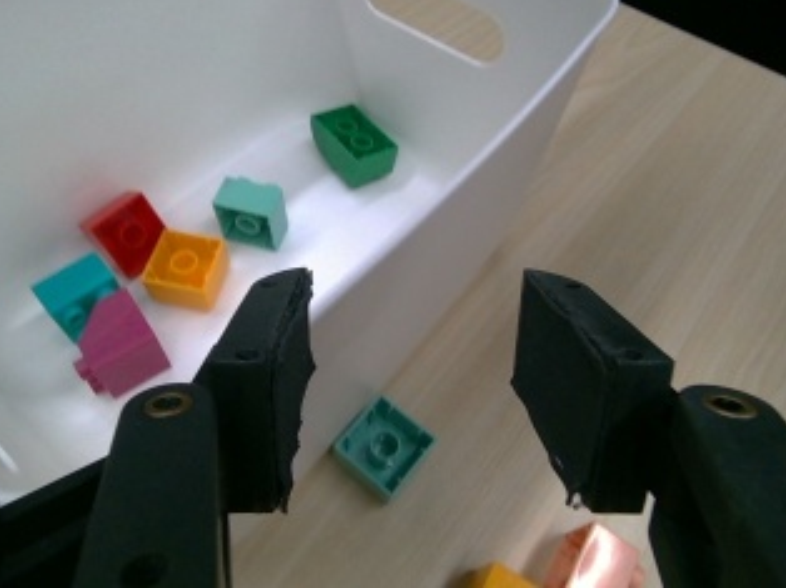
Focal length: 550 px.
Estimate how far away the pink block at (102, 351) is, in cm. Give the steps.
Physical span ≈ 3.3 cm
Endpoints: (75, 367), (149, 326)
Span in the image = sqrt((149 - 75)^2 + (367 - 326)^2) = 85 px
Distance from the camera = focal length * physical span / span in the image = 550 * 3.3 / 85 = 21.4 cm
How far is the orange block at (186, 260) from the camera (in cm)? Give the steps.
Physical span ≈ 3.5 cm
Endpoints: (180, 302), (191, 233)
Span in the image = sqrt((191 - 180)^2 + (302 - 233)^2) = 70 px
Distance from the camera = focal length * physical span / span in the image = 550 * 3.5 / 70 = 27.5 cm
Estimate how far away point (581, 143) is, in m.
0.370
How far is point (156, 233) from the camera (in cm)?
28.0
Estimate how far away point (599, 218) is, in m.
0.334
